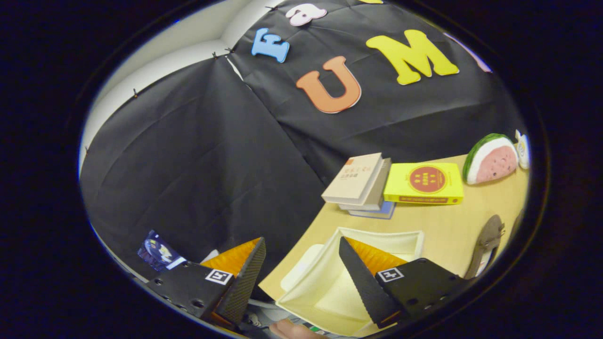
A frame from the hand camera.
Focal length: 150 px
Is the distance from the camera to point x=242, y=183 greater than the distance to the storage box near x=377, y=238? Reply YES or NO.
YES

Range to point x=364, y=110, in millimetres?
649 millimetres

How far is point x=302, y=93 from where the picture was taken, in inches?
30.4 inches

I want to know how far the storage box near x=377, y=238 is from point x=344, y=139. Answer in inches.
26.3 inches

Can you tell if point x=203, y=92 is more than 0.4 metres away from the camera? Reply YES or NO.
YES

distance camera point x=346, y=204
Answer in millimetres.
494 millimetres

